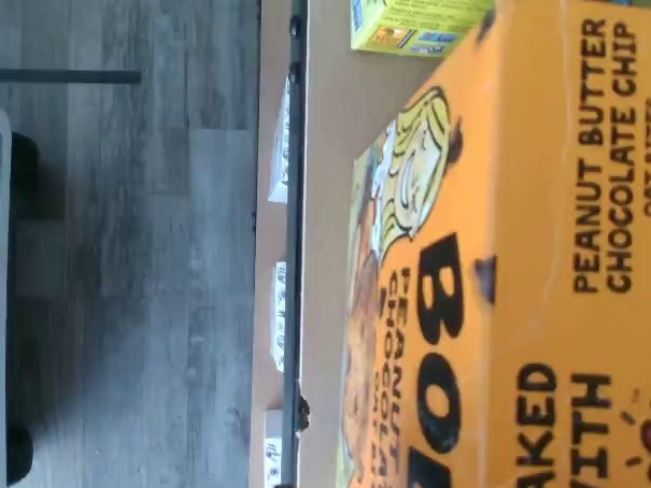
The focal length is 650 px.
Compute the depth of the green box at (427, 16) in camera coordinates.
22.6 centimetres

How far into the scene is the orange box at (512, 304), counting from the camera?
10.8 centimetres

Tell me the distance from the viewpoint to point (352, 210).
25.0 centimetres

